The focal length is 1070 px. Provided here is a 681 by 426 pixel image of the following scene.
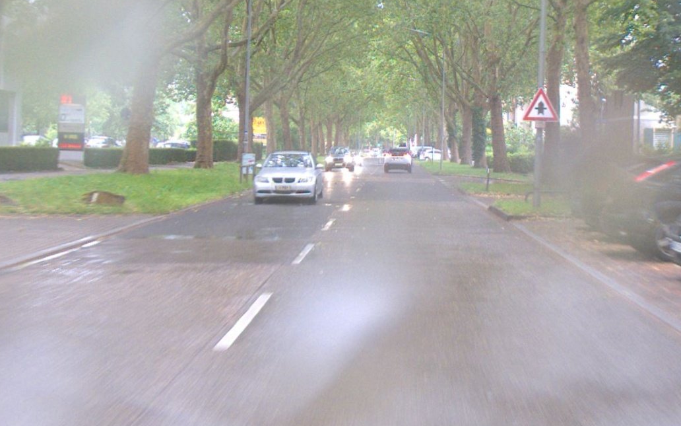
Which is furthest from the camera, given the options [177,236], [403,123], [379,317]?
[403,123]

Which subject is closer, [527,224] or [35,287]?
[35,287]

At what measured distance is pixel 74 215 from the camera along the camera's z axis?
21963 mm

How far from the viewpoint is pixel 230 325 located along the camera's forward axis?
945cm

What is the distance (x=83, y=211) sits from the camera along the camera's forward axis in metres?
22.4

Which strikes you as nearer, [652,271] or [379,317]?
[379,317]

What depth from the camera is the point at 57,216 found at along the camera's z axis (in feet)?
70.9

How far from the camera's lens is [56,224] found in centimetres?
2054

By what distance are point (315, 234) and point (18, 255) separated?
5.43 m

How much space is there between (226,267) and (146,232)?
591 cm

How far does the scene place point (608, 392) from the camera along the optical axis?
6.70 metres

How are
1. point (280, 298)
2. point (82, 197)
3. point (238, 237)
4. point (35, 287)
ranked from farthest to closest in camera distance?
point (82, 197) → point (238, 237) → point (35, 287) → point (280, 298)

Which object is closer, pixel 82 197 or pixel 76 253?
pixel 76 253

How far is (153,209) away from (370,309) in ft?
48.0

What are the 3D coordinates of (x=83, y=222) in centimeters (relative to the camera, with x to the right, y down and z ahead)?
(-487, 16, 2080)

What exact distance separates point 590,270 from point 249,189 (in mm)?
25164

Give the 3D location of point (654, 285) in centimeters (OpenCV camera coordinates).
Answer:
(352, 78, 1180)

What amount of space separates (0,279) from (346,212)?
12934 millimetres

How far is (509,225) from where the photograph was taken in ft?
70.4

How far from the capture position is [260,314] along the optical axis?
999cm

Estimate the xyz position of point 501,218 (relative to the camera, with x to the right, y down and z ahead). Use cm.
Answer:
(363, 12, 2383)

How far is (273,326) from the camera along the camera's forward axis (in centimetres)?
933

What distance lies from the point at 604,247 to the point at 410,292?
571cm
